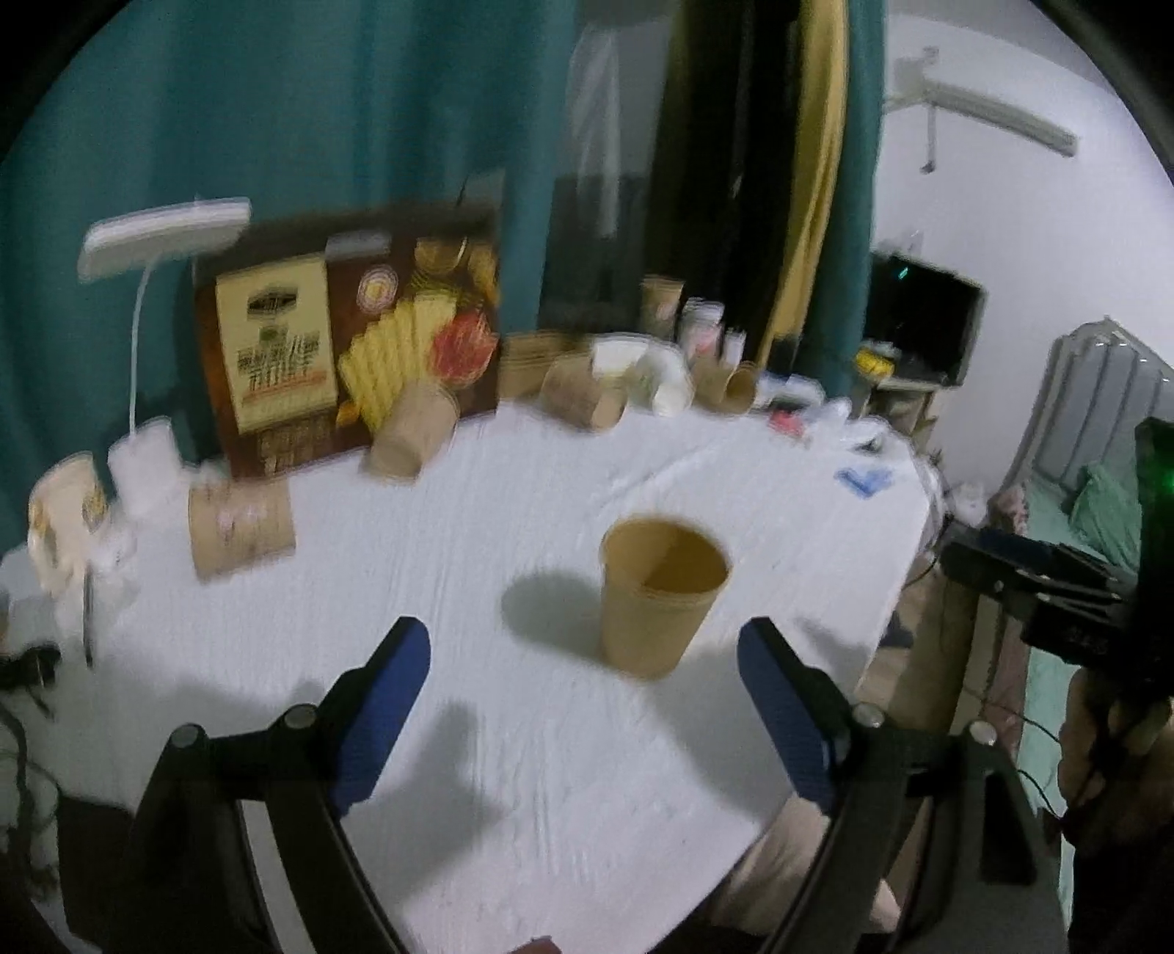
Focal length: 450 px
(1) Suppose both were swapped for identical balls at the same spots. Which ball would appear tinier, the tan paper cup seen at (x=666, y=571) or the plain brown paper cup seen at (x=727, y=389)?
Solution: The plain brown paper cup.
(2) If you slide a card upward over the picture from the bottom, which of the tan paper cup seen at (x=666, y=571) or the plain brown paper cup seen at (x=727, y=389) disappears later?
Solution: The plain brown paper cup.
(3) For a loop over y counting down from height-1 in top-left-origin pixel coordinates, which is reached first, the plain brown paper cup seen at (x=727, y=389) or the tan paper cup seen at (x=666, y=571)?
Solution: The tan paper cup.
